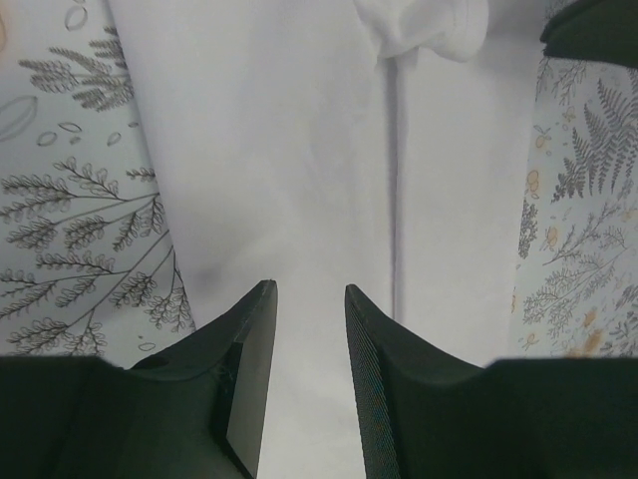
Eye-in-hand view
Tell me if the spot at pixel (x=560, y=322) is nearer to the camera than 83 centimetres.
yep
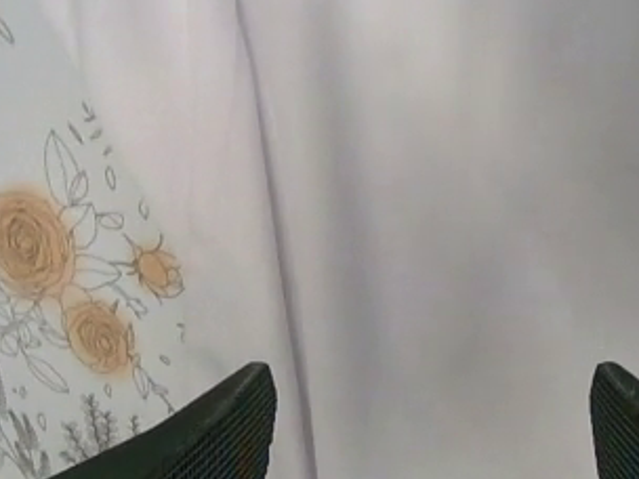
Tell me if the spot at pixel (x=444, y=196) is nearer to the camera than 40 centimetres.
yep
